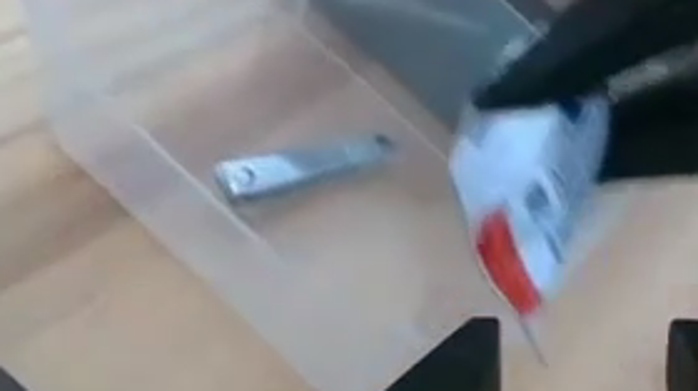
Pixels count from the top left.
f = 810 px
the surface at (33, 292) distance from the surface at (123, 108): 8.4 cm
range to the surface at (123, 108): 33.8 cm
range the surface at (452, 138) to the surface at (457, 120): 0.9 cm
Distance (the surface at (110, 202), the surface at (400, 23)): 14.3 cm
